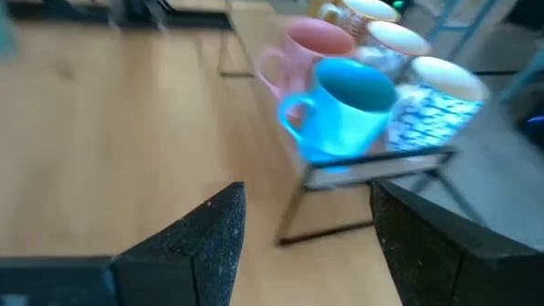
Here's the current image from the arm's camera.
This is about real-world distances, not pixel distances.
measured distance pixel (324, 95) to pixel (246, 265)	250 millimetres.
closest between pixel (324, 95) and pixel (277, 184)	Pixel (324, 95).
range pixel (155, 83) to pixel (338, 152)	439 millimetres.
proximity winner pixel (338, 152) vs pixel (35, 238)	Pixel (338, 152).
more distant: pixel (526, 92) or pixel (155, 83)	Pixel (526, 92).
sensor-to-pixel (246, 265) distance	397 millimetres.
pixel (277, 184) to pixel (526, 92) dist	3209 millimetres.
